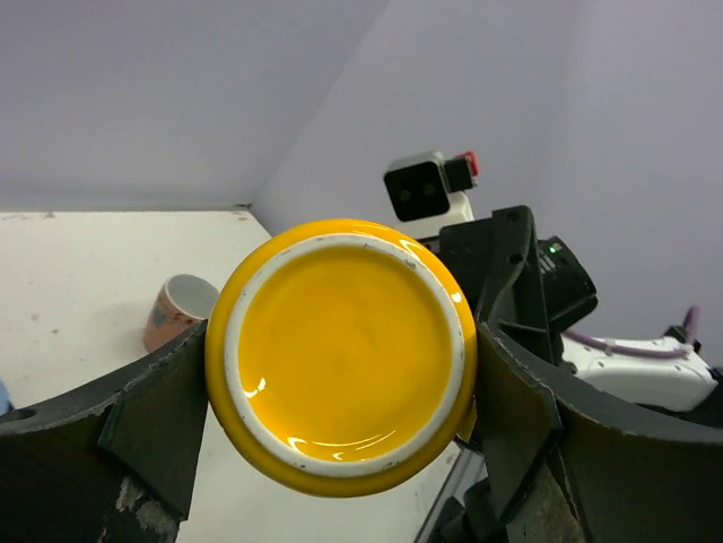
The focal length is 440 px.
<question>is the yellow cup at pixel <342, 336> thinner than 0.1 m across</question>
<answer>yep</answer>
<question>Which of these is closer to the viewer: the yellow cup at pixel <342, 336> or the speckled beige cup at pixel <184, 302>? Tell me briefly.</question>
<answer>Should be the yellow cup.</answer>
